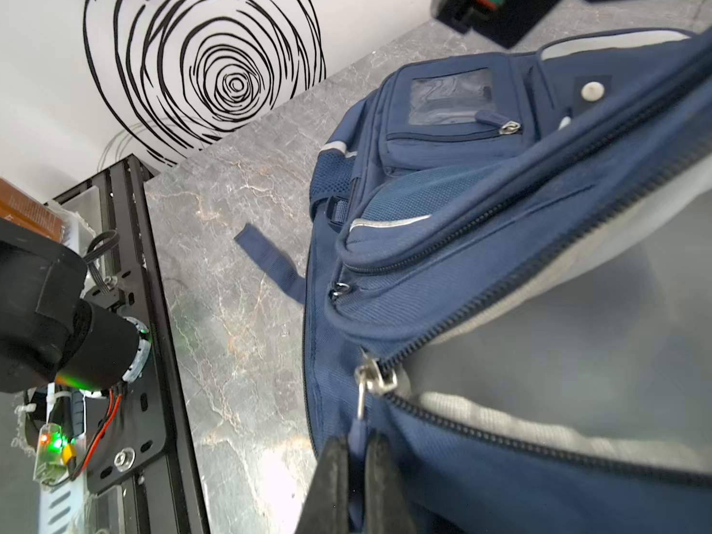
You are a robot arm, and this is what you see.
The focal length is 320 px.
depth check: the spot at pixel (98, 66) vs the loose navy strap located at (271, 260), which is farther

the spot at pixel (98, 66)

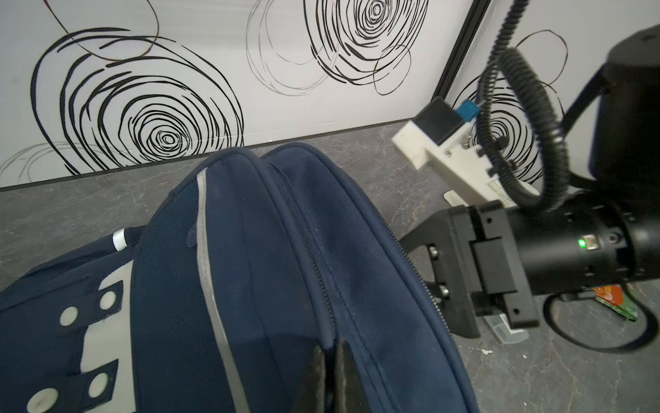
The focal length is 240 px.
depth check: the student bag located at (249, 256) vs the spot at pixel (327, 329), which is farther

the student bag located at (249, 256)

